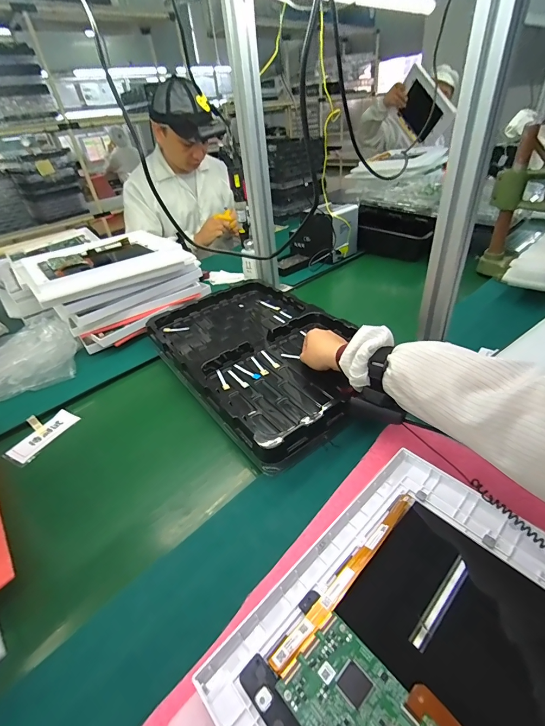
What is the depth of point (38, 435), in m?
0.570
